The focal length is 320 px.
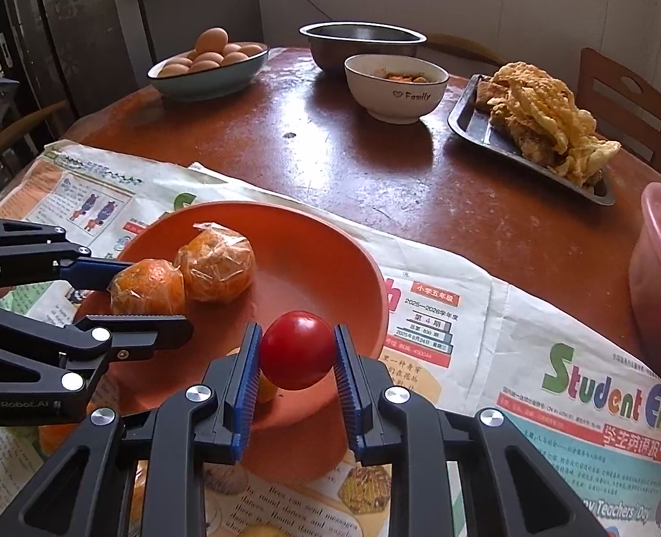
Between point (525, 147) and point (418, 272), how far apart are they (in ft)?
0.718

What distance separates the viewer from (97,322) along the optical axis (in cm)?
10.1

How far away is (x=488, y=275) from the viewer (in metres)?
0.186

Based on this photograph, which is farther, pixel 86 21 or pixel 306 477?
pixel 86 21

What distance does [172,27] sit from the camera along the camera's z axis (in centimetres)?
60.6

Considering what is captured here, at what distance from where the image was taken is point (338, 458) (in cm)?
10.6

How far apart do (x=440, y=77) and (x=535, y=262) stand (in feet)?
0.753

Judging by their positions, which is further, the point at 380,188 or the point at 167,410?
the point at 380,188

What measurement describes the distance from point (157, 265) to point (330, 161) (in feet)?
0.589

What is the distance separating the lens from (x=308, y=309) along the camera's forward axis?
17.1 centimetres

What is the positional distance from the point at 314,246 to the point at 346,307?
1.58 inches

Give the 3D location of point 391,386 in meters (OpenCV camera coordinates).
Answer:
(0.019, 0.035, 0.089)

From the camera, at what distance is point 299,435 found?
110mm

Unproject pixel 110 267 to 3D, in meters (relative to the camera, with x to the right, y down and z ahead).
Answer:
(-0.116, 0.000, 0.140)

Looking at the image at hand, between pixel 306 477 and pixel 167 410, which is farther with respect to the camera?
pixel 306 477

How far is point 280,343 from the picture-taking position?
107 millimetres

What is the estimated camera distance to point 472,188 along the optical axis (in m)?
0.250

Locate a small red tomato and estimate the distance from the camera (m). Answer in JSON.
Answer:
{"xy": [298, 349], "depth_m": 0.106}
